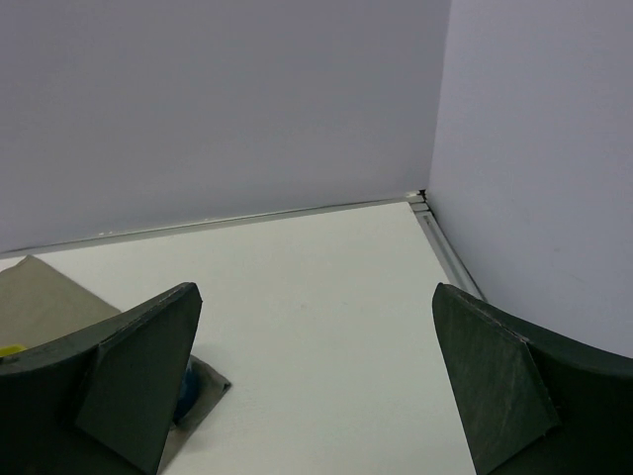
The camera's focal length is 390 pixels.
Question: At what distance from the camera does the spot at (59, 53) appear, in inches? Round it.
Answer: 23 inches

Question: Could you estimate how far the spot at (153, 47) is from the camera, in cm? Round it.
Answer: 59 centimeters

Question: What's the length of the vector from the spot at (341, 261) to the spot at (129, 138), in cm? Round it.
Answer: 44 centimeters

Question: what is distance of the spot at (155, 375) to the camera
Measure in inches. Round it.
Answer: 4 inches

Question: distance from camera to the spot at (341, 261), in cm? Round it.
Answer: 69 centimeters

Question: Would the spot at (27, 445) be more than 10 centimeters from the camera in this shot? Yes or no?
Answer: No

